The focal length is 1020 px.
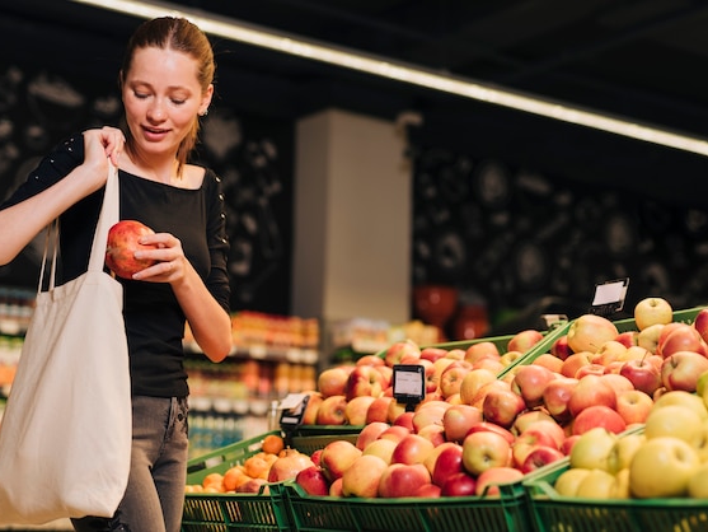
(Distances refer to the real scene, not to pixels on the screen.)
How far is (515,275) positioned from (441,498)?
26.2 ft

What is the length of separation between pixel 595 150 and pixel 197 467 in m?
7.85

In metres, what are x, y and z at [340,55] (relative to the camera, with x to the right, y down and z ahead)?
(-0.08, -1.26, 6.15)

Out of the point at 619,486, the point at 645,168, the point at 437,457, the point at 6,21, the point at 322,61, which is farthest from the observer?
the point at 645,168

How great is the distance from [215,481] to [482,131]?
23.4ft

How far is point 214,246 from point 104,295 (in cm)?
45

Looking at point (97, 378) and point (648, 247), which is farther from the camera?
point (648, 247)

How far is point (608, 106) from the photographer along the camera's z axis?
9.61 metres

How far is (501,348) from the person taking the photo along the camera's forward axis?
10.7ft

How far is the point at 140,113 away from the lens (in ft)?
7.14

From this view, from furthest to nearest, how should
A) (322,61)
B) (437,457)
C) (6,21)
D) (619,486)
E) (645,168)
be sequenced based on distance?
(645,168), (6,21), (322,61), (437,457), (619,486)

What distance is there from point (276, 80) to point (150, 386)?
691 centimetres

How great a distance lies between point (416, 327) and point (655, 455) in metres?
6.54

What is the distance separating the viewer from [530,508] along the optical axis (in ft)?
5.61

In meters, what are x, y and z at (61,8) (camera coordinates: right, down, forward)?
(-2.13, -1.88, 7.50)

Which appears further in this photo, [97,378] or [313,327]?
[313,327]

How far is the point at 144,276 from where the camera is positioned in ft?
6.63

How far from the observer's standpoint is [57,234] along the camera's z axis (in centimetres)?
215

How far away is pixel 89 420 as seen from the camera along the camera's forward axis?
191 cm

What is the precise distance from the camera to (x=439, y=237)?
936 centimetres

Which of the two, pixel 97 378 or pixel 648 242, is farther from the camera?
pixel 648 242

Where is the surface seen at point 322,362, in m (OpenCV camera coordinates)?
(-0.24, 0.74, 7.89)

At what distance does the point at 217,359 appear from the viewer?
2.37 meters
